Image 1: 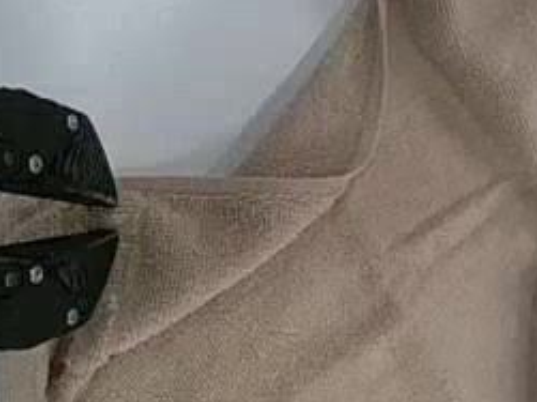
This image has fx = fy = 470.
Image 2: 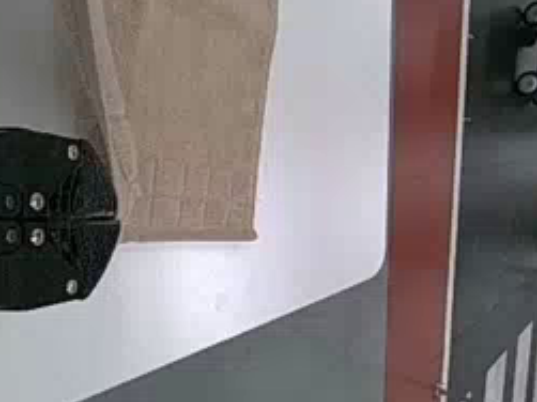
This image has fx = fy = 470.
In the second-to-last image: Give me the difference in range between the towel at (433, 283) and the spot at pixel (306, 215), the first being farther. 4.5 centimetres
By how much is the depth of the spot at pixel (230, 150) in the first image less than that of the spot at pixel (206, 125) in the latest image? 19.1 centimetres
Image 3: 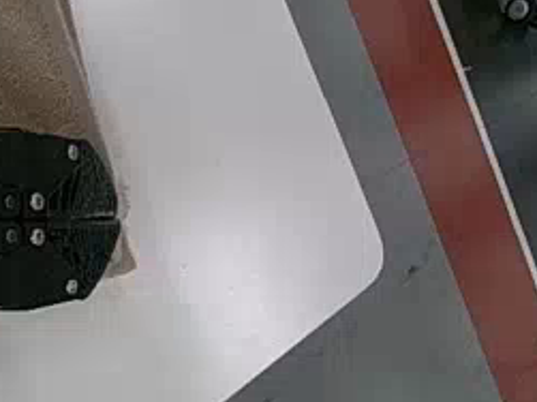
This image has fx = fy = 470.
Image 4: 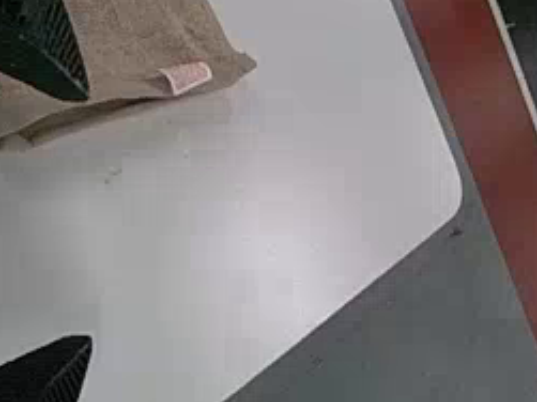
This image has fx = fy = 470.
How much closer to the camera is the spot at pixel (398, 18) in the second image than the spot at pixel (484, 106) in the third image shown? 55.6 centimetres
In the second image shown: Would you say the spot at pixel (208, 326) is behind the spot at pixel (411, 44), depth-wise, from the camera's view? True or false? False
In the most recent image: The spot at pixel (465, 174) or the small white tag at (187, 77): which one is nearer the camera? The small white tag at (187, 77)
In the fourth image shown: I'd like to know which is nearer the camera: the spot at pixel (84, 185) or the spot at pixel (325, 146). The spot at pixel (84, 185)
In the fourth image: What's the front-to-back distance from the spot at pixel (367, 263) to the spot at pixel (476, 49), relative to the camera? 197.3 centimetres
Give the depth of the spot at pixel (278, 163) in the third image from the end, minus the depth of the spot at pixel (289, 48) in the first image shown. 25.1 centimetres
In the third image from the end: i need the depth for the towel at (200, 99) 42.4 centimetres
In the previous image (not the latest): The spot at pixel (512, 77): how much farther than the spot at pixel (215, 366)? 297.5 centimetres
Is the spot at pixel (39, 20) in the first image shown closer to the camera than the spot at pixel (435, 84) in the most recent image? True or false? True
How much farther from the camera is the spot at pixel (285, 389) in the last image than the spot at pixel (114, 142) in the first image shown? 101.3 centimetres
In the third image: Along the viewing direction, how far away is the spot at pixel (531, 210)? 293.1 centimetres
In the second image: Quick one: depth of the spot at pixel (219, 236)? 44.6 centimetres
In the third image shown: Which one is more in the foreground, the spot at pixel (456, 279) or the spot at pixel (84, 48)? The spot at pixel (84, 48)
